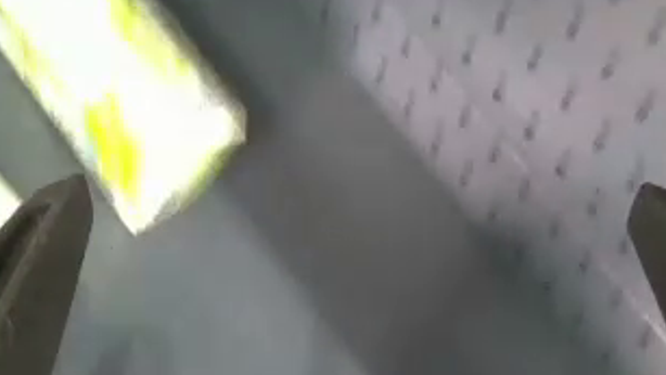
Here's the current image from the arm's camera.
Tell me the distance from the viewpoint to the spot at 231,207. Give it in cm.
The spot at 231,207 sits about 32.1 centimeters away.
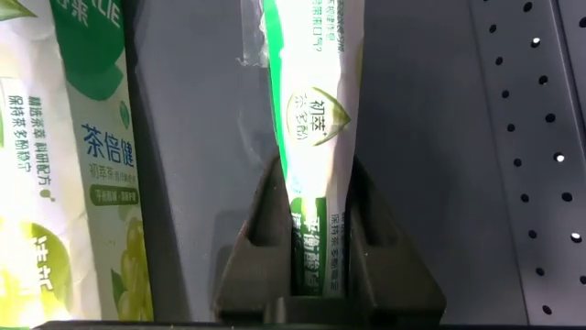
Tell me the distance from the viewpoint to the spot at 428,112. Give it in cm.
The spot at 428,112 sits about 20.0 centimeters away.
